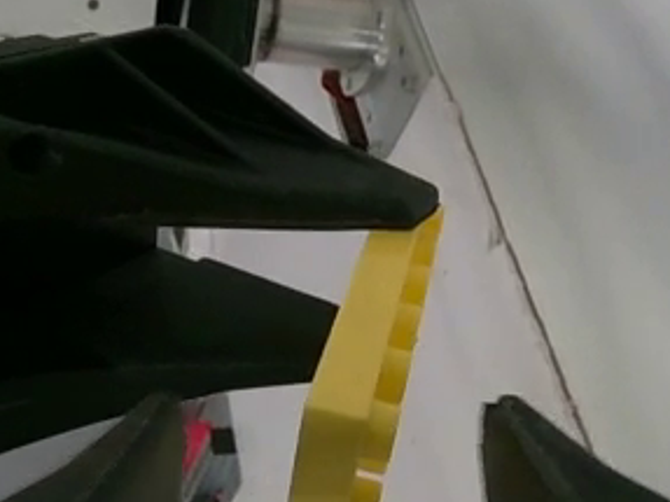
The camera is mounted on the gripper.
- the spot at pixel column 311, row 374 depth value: 202 millimeters.
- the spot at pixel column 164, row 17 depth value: 560 millimeters.
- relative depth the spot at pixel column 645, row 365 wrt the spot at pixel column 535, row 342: -72 millimeters.
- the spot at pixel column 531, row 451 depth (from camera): 112 millimeters.
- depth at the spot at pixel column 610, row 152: 419 millimeters.
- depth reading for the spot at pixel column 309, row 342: 205 millimeters.
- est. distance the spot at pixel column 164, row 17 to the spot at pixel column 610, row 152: 285 millimeters.
